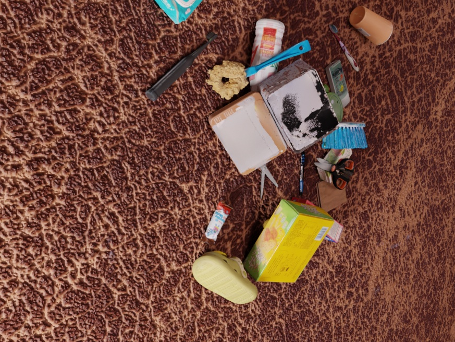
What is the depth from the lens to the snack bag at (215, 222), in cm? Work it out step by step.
Opposite edges: (226, 204), (208, 243)
Real size across the line of sight ≈ 9.8 cm
Size in the image = √((226 - 208)² + (243 - 204)²) = 43 px
Focal length ≈ 480 px
Depth = focal length · real size / size in the image = 480 · 9.8 / 43 = 109.4 cm
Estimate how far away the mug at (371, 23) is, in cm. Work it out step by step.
Opposite edges: (353, 9), (388, 39)
Real size across the line of sight ≈ 13.4 cm
Size in the image = √((388 - 353)² + (39 - 9)²) = 46 px
Depth = focal length · real size / size in the image = 480 · 13.4 / 46 = 139.8 cm
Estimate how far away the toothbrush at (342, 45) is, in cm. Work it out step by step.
Opposite edges: (330, 24), (357, 71)
Real size across the line of sight ≈ 15.5 cm
Size in the image = √((357 - 330)² + (71 - 24)²) = 54 px
Depth = focal length · real size / size in the image = 480 · 15.5 / 54 = 137.8 cm
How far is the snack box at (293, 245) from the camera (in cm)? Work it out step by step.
Opposite edges: (311, 205), (259, 281)
Real size across the line of sight ≈ 23.3 cm
Size in the image = √((311 - 259)² + (281 - 205)²) = 92 px
Depth = focal length · real size / size in the image = 480 · 23.3 / 92 = 121.6 cm
